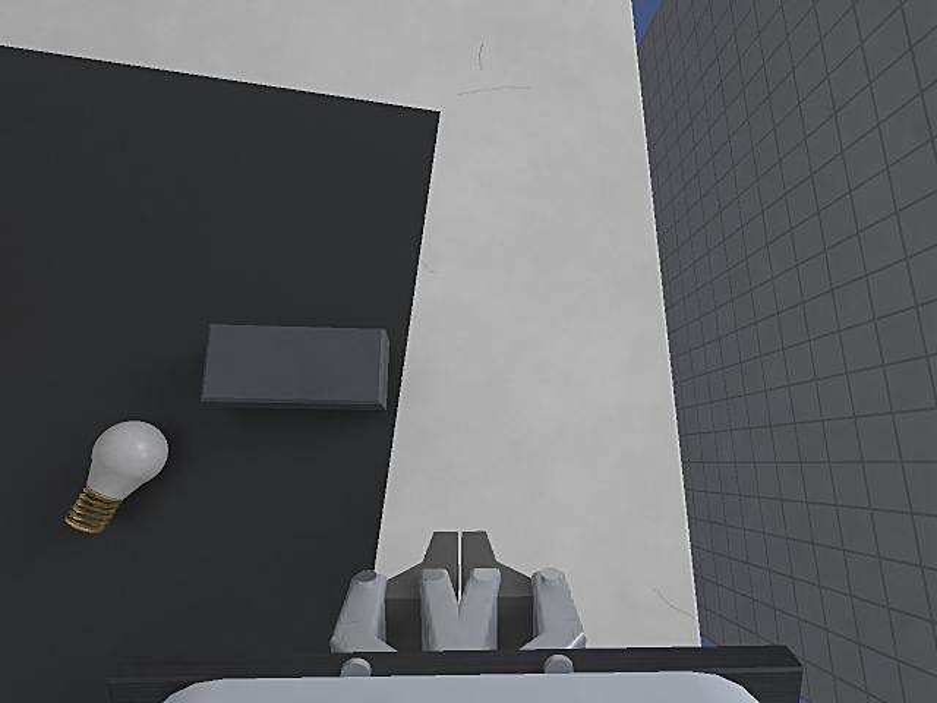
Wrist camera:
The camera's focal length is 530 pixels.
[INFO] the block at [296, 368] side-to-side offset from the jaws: 6.3 centimetres to the left
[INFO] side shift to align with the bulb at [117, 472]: 12.5 centimetres to the left
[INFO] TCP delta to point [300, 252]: 7.2 centimetres to the left / 8.1 centimetres up / 11.1 centimetres forward
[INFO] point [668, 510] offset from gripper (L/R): 8.9 centimetres to the right
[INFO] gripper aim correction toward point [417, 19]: 2.2 centimetres to the left / 19.7 centimetres up
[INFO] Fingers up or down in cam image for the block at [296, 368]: up
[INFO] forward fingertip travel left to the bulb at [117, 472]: 5.1 centimetres
